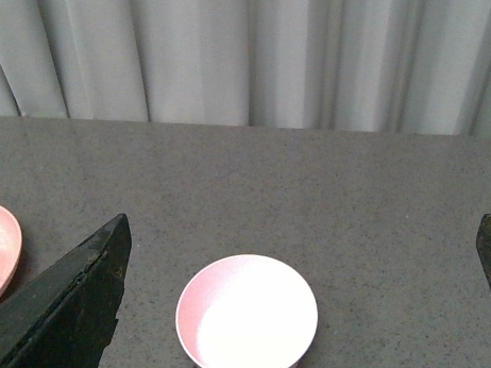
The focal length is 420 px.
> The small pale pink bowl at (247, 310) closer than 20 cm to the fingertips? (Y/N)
N
